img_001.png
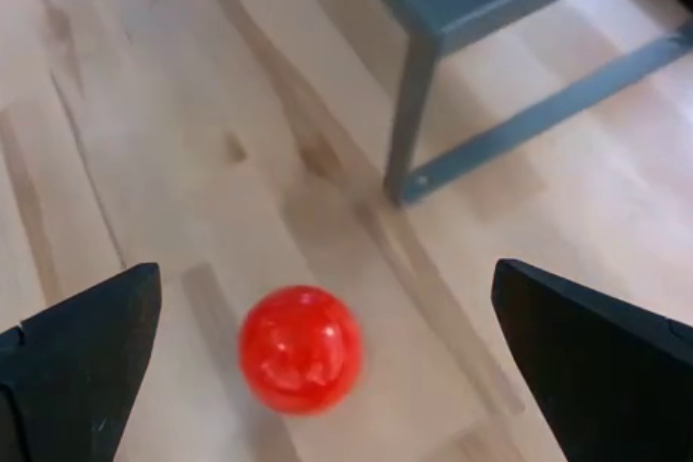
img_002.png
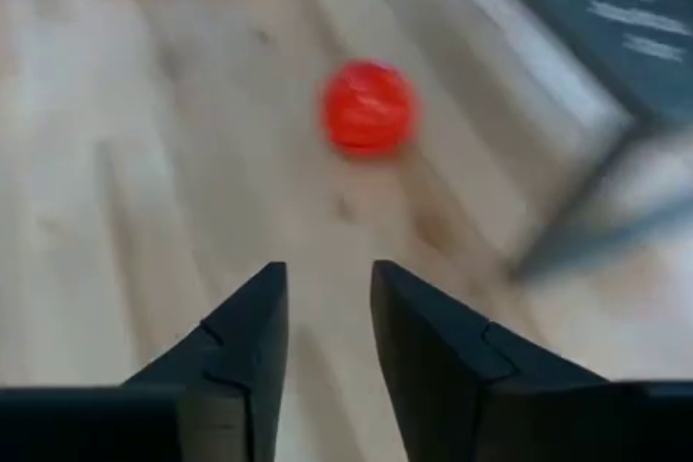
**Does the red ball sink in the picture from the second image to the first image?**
Yes

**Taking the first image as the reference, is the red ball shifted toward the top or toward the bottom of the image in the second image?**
Toward the top

